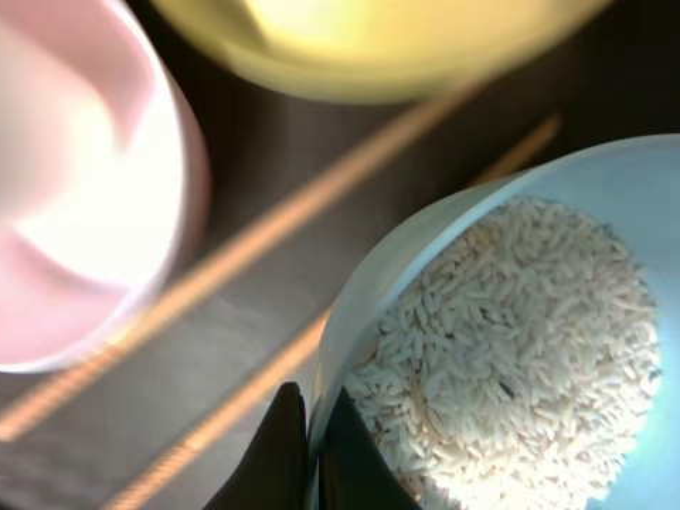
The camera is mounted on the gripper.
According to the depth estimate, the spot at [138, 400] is 18.0 cm from the camera.
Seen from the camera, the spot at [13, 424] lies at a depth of 18.7 cm.
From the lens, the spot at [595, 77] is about 15.2 cm away.
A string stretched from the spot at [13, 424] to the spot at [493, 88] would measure 23.3 cm.
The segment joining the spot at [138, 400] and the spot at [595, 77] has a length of 20.2 cm.
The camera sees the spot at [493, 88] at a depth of 15.5 cm.
